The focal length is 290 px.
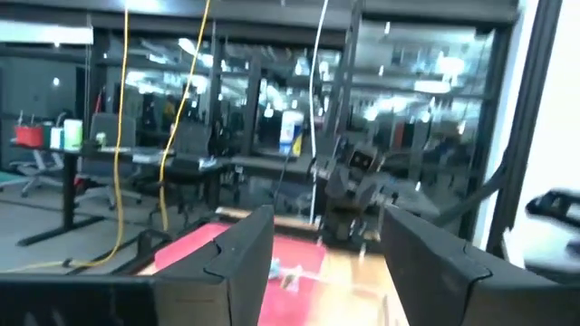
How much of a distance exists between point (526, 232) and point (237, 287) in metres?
0.966

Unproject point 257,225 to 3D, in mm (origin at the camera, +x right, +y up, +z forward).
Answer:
(-10, -17, 84)

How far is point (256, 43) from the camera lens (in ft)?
9.878

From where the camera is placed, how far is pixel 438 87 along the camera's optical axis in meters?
2.925

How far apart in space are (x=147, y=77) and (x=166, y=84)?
0.243 metres

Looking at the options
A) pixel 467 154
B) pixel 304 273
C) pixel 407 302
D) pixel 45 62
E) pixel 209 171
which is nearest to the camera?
pixel 407 302

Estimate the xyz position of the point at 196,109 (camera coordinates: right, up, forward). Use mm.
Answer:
(-1080, 643, 3279)

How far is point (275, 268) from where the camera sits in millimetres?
549

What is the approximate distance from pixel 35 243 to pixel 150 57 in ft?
7.238

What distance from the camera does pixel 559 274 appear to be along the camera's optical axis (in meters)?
0.669

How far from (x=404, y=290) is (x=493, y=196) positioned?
803mm

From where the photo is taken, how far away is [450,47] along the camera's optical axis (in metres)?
2.866

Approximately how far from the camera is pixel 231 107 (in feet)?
10.676

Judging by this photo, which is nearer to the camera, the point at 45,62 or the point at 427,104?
the point at 427,104

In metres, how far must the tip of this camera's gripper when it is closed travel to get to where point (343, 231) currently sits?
0.648

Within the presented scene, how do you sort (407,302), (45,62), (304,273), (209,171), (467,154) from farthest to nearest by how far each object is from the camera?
(45,62) > (467,154) > (209,171) > (304,273) > (407,302)

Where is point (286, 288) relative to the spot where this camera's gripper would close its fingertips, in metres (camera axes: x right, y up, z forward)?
(-0.020, -0.180, 0.368)

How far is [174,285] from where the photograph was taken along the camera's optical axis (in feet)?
0.117

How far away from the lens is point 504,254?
0.658 metres

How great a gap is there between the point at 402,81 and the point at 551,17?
2527 millimetres

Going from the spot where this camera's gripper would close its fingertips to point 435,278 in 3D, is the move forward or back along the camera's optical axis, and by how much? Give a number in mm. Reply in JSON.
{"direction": "back", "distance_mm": 47}

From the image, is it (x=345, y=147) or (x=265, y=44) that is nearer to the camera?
(x=345, y=147)

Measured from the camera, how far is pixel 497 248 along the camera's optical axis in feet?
2.245

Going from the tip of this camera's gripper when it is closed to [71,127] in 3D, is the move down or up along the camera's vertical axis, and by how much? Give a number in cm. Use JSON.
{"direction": "up", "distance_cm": 31.2}

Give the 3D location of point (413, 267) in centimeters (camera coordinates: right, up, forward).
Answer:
(3.0, -2.5, 7.2)

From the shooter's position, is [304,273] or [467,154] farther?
[467,154]

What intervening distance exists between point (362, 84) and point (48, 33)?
10.873 ft
